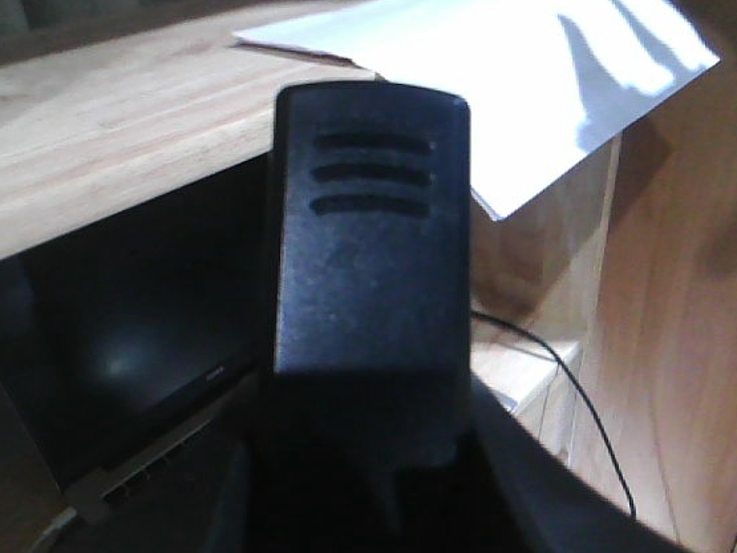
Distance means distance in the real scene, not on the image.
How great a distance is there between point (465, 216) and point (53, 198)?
0.179 m

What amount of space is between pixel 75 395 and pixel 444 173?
506mm

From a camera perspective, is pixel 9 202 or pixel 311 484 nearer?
pixel 311 484

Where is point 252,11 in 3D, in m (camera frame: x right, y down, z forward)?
(-0.084, -0.191, 0.467)

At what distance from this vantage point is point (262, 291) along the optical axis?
0.096 m

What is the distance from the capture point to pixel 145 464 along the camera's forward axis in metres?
0.543

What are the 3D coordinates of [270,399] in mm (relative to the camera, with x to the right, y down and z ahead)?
(-13, 17, 90)

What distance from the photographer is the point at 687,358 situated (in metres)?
0.731

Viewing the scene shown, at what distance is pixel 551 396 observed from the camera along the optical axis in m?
0.653

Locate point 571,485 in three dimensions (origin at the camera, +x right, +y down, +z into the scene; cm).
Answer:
(2.4, 2.5, 7.9)

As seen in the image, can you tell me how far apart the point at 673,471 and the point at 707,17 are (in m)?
0.522

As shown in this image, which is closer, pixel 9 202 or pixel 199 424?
pixel 9 202

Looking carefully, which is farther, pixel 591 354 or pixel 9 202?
pixel 591 354

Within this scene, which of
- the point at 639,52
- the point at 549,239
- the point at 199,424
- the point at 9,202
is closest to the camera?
the point at 9,202

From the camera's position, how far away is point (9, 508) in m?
0.531

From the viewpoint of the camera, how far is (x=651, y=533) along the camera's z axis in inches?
2.75

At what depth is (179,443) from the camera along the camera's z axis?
1.850ft

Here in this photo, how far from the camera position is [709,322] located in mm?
696

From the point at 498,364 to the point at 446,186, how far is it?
1.866 ft

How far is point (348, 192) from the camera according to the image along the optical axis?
0.095 meters

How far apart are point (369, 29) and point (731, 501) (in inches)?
27.78

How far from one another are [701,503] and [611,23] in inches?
24.46

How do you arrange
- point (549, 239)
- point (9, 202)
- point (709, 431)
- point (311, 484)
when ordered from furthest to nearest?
point (709, 431) → point (549, 239) → point (9, 202) → point (311, 484)
